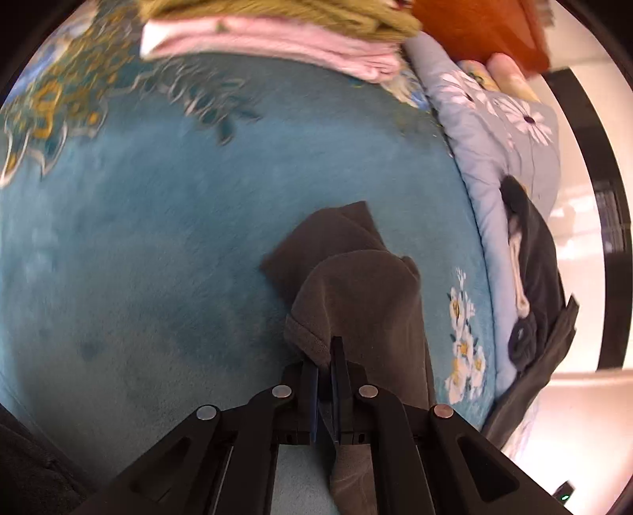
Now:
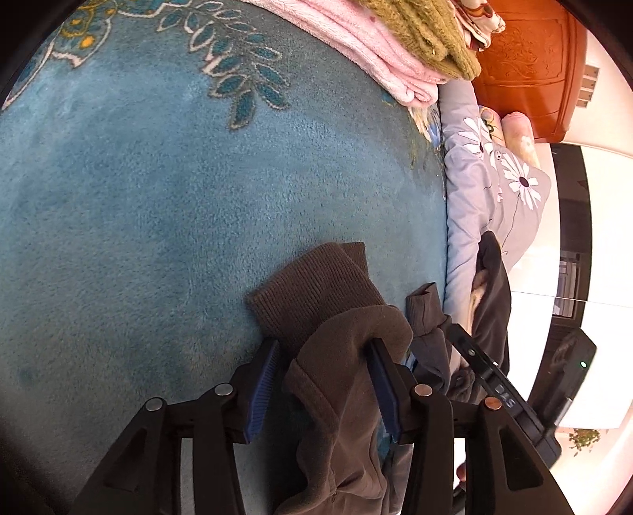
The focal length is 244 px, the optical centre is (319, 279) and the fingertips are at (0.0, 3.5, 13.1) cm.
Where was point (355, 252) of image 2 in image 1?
[354, 211]
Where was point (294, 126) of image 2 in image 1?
[271, 128]
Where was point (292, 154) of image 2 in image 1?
[276, 148]
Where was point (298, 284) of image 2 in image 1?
[303, 242]
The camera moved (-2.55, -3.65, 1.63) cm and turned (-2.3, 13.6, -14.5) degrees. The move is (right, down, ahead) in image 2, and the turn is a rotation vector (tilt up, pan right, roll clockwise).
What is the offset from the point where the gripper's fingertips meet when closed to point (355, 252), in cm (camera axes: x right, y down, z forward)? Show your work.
Match in image 1: (354, 211)
Lens distortion: small
With the camera's turn undone = (354, 211) rotated by (2.3, -13.6, 14.5) degrees = (314, 205)
Disparity in y = 205 - 252 = -47 px
Pixels from centre = 205 - 279 = -74 px
Depth = (focal length · move down - pixels from centre · move ahead) / disparity = (244 · (-3.65) - (-74) · 1.63) / (-47) = (-890.6 - (-120.62)) / (-47) = -769.98 / (-47) = 16.4 cm
Right of the camera = (x - centre x) · depth / focal length = (355 - 319) · 16.4 / 244 = 2.4 cm
Down from the camera = (y - centre y) · depth / focal length = (252 - 279) · 16.4 / 244 = -1.8 cm
From the fingertips = (right, down, depth) - fingertips = (2.4, -1.8, 16.4) - (0.0, 3.5, 13.1) = (2.4, -5.3, 3.3) cm
Between the fingers? no
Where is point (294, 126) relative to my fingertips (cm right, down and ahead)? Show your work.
Match in image 1: (271, 128)
Lens distortion: large, but it mostly cancels out here
With the camera's turn undone = (271, 128) rotated by (2.3, -13.6, 14.5) degrees = (251, 89)
Disparity in x = 251 - 294 = -43 px
Pixels from centre = 251 - 319 = -68 px
Depth = (focal length · move right - pixels from centre · move ahead) / disparity = (244 · (-2.55) - (-68) · 1.63) / (-43) = (-622.2 - (-110.84)) / (-43) = -511.36 / (-43) = 11.9 cm
Right of the camera ≈ -1.4 cm
Down from the camera ≈ -8.7 cm
From the fingertips = (right, down, depth) - fingertips = (-1.4, -8.7, 11.9) - (0.0, 3.5, 13.1) = (-1.4, -12.2, -1.2) cm
Between the fingers? no
